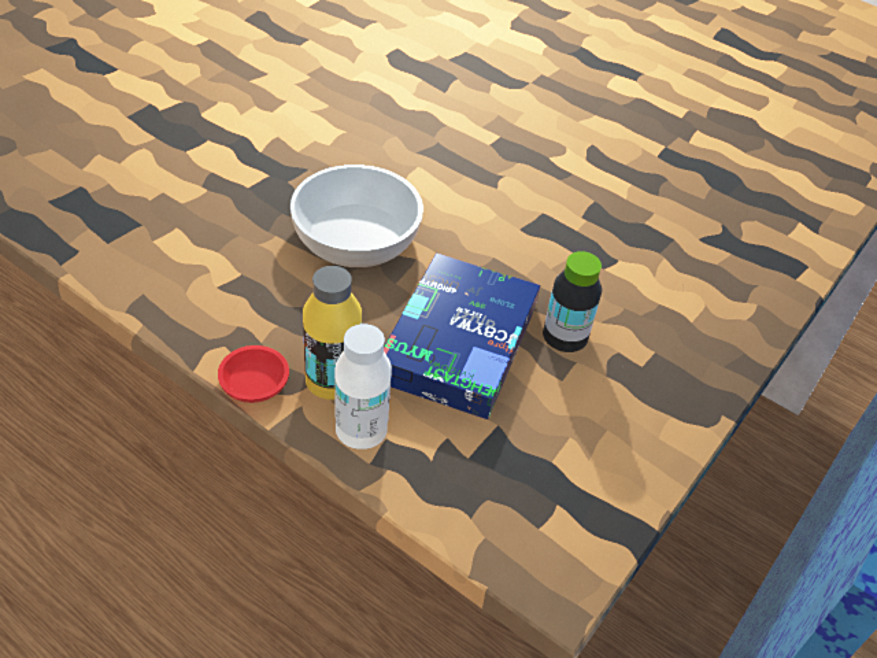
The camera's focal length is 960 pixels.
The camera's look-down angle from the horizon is 47 deg.
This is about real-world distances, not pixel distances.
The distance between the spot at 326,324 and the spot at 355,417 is 8 cm.
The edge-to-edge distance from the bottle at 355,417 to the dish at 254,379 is 5 cm.
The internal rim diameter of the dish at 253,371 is 5 cm.
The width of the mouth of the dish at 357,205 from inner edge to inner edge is 12 cm.
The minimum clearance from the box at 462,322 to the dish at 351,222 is 3 cm.
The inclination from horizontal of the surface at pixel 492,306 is 0 deg.
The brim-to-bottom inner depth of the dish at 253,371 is 1 cm.
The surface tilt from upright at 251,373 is 90 deg.
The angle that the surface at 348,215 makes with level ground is 0 deg.
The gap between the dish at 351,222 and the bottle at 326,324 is 10 cm.
